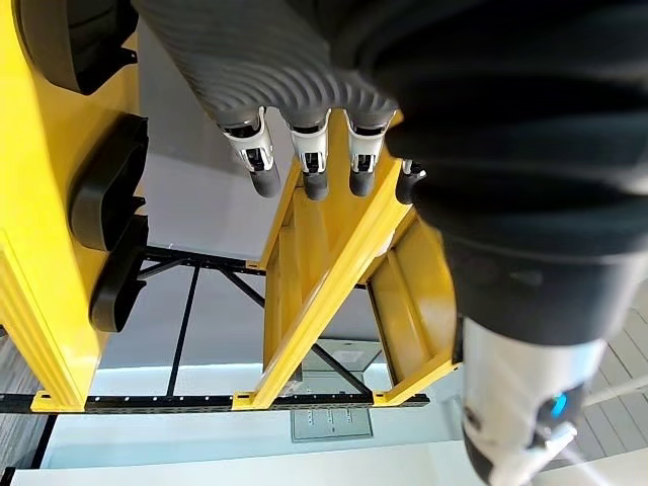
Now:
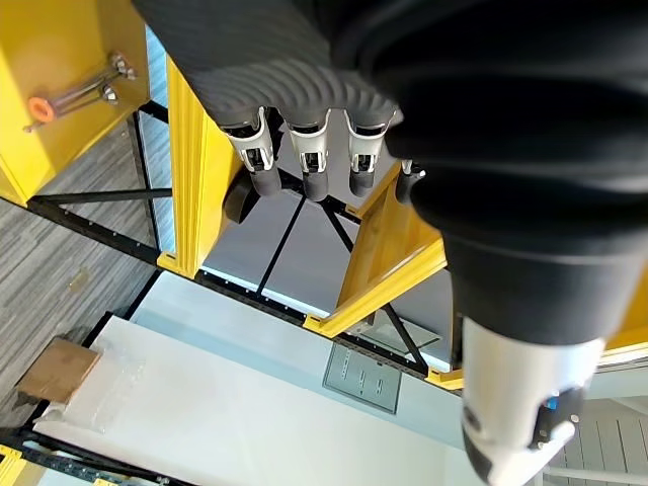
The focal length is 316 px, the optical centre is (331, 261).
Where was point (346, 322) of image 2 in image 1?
[275, 388]
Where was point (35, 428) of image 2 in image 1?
out of view
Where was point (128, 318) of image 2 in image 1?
[37, 466]
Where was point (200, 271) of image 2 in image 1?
[90, 399]
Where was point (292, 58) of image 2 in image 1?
on the gripper
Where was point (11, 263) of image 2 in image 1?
out of view
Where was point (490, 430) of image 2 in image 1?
on the gripper
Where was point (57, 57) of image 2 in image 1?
out of view
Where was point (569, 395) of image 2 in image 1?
on the gripper
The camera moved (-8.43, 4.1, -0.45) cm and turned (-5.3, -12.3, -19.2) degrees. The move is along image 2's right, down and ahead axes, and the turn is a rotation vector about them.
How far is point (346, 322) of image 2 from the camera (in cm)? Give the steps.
In image 1: (275, 388)
Lens distortion: small
Corrected for the turn = (275, 388) rotated by (5.3, 12.3, 19.2) degrees = (311, 340)
Parallax in x = 311 − 346 = -35 px
Pixels from centre = 311 − 331 = -20 px
Depth = (focal length × move right − pixels from centre × move ahead) ÷ parallax = (316 × (-8.43) − (-20) × (-0.45)) ÷ (-35) = (-2663.88 − 9) ÷ (-35) = -2672.88 ÷ (-35) = 76.4 cm
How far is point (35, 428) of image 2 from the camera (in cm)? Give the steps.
In image 1: out of view, so can't triangulate
Depth by eye ≈ 149.6 cm
